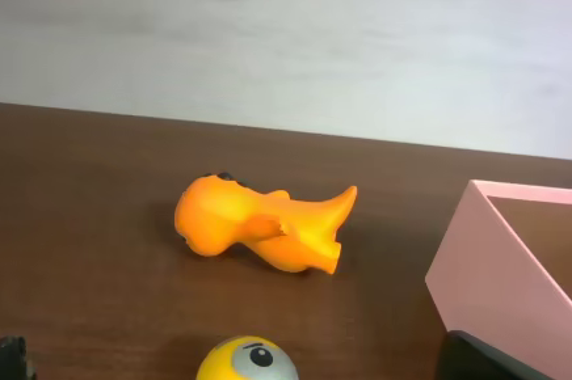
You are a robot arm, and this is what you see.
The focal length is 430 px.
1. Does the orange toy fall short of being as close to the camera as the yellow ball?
yes
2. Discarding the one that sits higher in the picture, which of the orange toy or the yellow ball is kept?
the yellow ball
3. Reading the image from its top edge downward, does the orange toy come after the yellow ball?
no
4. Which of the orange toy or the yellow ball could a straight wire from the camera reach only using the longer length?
the orange toy
